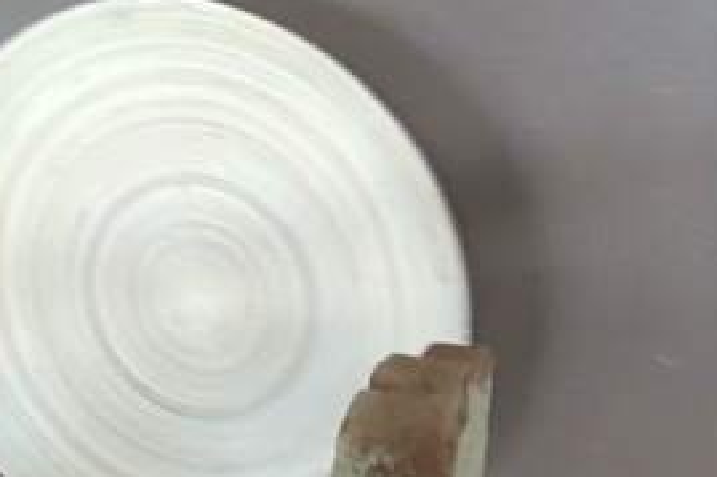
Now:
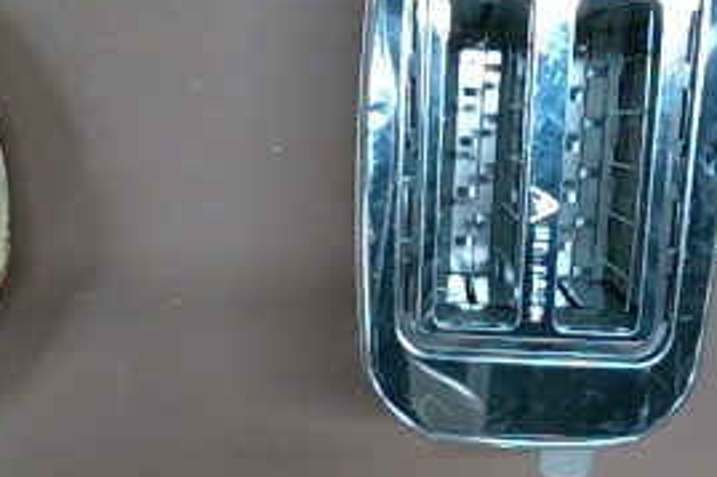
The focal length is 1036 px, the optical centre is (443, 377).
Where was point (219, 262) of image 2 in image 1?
out of view
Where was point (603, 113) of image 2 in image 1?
out of view
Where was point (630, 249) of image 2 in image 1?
out of view
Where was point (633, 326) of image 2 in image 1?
out of view
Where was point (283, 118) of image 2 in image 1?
out of view
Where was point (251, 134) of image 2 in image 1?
out of view
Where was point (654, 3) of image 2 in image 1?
out of view
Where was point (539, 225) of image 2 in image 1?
out of view
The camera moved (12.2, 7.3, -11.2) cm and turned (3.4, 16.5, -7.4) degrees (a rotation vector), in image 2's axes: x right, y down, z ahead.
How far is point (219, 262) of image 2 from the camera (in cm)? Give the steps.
In image 1: out of view, so can't triangulate
Depth by eye ≈ 62.1 cm
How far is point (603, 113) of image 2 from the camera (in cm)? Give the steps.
In image 1: out of view, so can't triangulate
Depth by eye ≈ 51.2 cm
